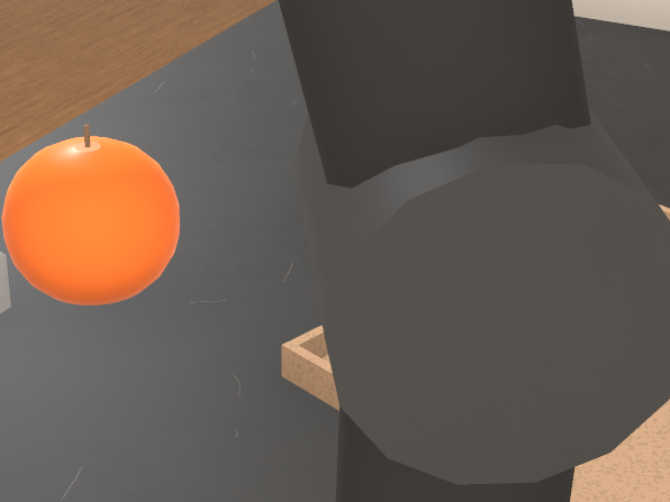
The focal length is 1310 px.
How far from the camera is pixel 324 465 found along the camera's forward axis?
0.506 m

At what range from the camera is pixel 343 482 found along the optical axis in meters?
0.272

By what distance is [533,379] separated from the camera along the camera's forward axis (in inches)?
8.93

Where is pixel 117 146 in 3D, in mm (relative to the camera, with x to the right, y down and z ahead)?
(-98, -47, 589)

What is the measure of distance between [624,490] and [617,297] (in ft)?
0.959

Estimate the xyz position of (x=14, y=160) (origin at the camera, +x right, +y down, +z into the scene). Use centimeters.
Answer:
(-18.4, -5.2, 74.7)

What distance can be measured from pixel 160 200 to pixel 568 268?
1.260 feet

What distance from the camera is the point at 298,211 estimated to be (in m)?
0.700

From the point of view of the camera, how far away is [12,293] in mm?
614

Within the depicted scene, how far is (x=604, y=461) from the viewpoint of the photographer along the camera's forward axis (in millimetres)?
510

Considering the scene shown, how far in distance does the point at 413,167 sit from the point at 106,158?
379 millimetres

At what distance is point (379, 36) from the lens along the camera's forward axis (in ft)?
0.682

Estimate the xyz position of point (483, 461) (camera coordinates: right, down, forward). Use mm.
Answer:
(27, 37, 234)

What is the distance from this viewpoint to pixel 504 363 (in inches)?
8.84

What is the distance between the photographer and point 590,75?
90.0cm

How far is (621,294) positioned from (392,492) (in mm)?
65
